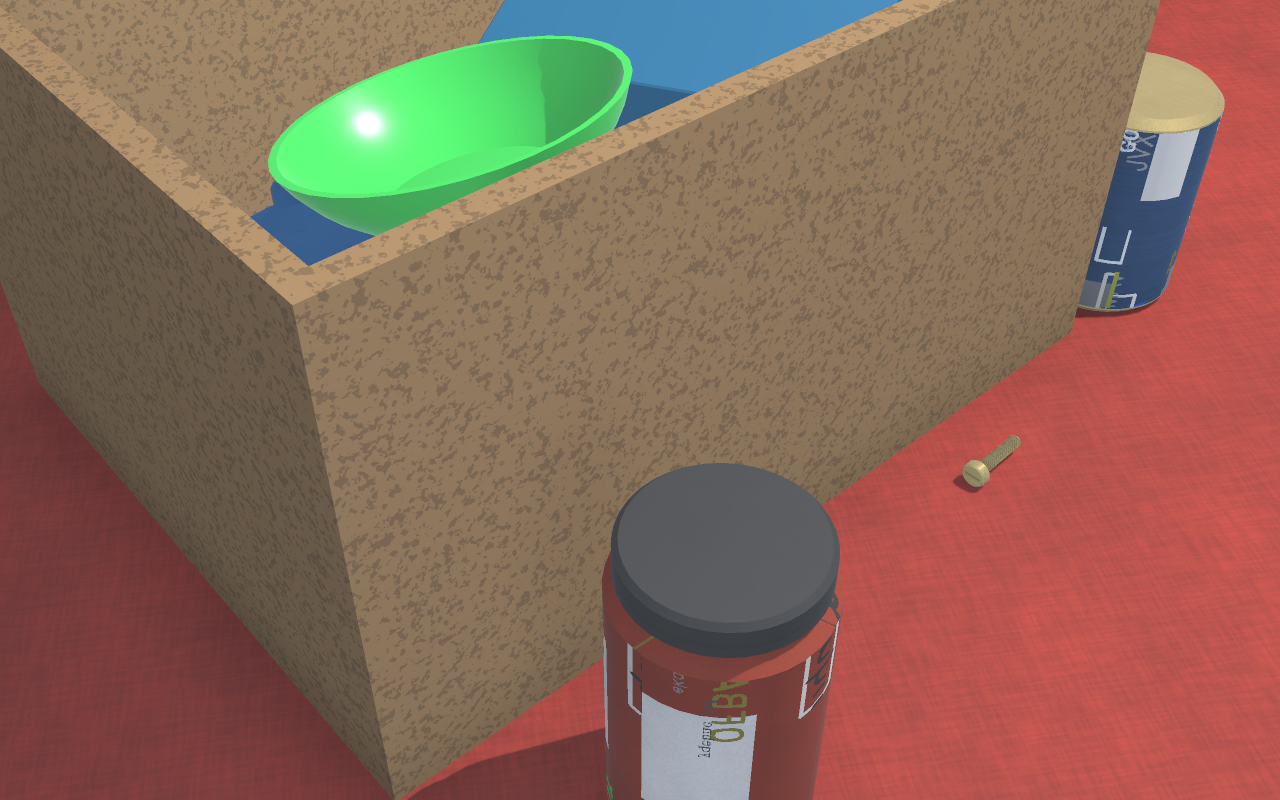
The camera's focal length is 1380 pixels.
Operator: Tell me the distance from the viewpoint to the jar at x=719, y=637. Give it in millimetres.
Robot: 379 mm
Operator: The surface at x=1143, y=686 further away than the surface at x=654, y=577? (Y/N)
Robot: Y
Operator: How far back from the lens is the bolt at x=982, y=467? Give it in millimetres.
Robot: 595 mm
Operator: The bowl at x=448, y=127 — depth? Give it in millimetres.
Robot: 533 mm
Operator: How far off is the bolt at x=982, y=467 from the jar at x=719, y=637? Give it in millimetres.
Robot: 253 mm
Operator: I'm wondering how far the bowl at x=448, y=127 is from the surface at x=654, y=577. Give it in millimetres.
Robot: 226 mm
